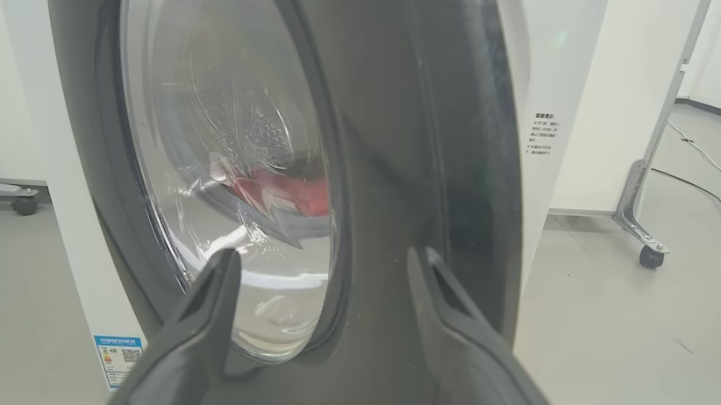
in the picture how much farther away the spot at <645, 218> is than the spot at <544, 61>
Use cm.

about 91.8 cm

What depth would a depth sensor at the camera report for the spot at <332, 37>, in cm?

about 13.0 cm

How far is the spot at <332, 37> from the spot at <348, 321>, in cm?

about 10.4 cm

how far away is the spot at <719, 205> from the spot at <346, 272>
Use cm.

about 179.9 cm

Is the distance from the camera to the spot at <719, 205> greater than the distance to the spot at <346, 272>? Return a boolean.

true

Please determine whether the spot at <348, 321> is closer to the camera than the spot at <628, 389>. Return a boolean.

true

